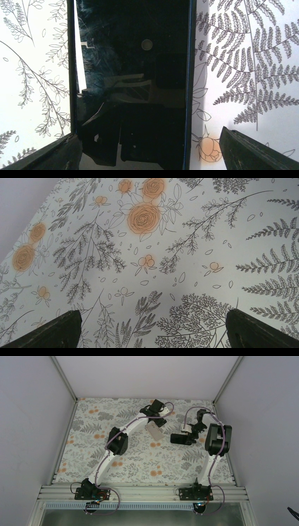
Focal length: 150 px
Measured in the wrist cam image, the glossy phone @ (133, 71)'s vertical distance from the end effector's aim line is 1.5 inches up.
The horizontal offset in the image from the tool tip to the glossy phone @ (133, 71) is 0.5 inches left.
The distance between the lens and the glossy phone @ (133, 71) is 3.9 inches.
